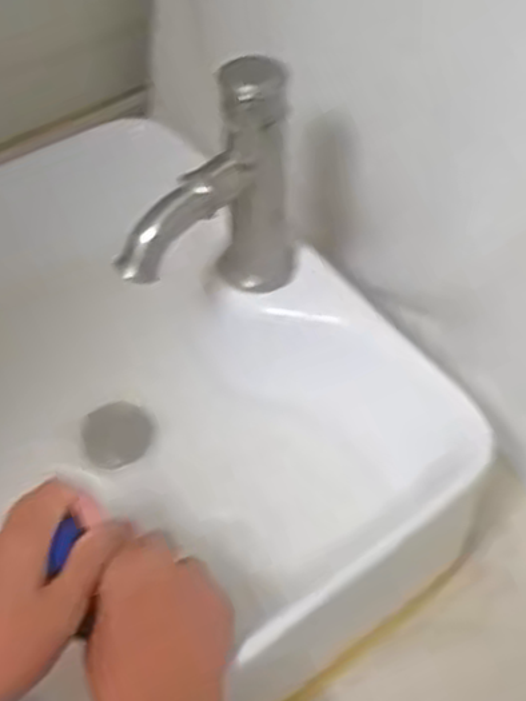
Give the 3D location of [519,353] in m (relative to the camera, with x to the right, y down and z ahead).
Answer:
(0.204, -0.001, 0.761)

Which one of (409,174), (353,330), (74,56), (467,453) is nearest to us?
(467,453)

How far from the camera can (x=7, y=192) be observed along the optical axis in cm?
76.2

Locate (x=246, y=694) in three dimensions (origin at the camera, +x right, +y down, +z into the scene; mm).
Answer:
(-12, 219, 650)

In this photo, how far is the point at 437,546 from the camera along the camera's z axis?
703 mm

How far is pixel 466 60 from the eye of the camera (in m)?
0.718

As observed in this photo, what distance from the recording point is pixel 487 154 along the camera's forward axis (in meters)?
0.725

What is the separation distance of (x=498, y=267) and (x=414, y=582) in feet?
0.791

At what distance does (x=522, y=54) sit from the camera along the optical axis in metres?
0.683

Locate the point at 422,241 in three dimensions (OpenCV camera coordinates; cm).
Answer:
(13.3, -9.3, 78.1)

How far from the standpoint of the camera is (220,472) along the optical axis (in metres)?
0.731

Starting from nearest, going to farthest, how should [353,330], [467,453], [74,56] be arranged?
[467,453], [353,330], [74,56]

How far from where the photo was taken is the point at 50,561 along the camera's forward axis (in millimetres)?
534

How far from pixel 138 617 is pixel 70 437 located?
25.0 centimetres

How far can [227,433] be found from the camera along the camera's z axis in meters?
0.738

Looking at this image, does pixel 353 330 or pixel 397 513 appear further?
pixel 353 330

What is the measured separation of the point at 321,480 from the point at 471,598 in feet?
0.442

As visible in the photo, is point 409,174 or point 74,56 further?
point 74,56

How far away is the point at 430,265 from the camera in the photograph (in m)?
0.777

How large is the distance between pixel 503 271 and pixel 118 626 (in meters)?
0.393

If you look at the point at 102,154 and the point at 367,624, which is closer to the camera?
the point at 367,624

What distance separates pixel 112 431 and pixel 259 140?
0.274 meters

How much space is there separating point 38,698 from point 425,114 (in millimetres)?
510
